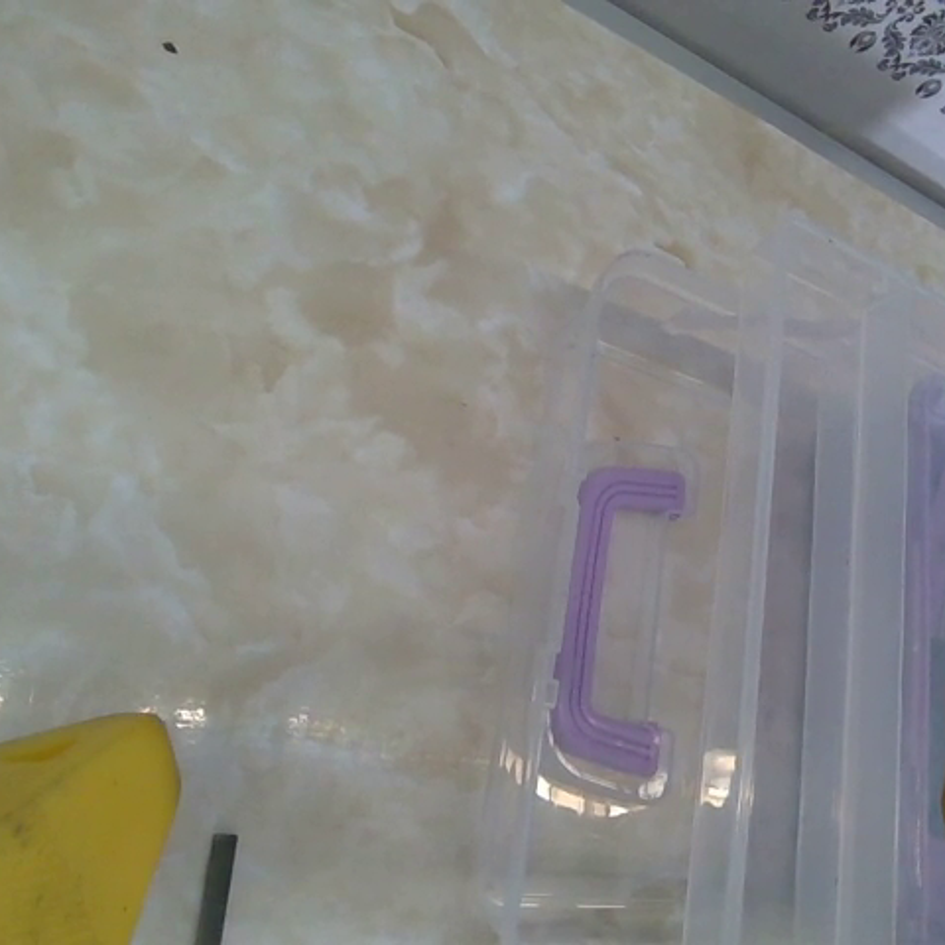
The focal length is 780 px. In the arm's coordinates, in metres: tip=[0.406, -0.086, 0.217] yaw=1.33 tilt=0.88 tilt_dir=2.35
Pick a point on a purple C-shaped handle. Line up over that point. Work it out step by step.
Purple C-shaped handle: at (585, 611)
Where the gripper would land: (246, 711)
Gap right in the picture ≈ 0.132 m
Gap up in the picture ≈ 0.040 m
Picture right, in the arm's axes = (cos(yaw), sin(yaw)) = (cos(1.33), sin(1.33)) = (0.238, 0.971)
Picture up, in the arm's axes = (-sin(yaw), cos(yaw)) = (-0.971, 0.238)
Move = gap right * picture right + gap up * picture up = 0.132 * (0.238, 0.971) + 0.040 * (-0.971, 0.238) = (-0.007, 0.138) m
Goal = tip + move = (0.406, -0.086) + (-0.007, 0.138) = (0.399, 0.052) m
Length of the move = sqrt((-0.007)^2 + 0.138^2) = 0.138 m
Lined up already (within 0.02 m)? 0.138 >= 0.02, so no
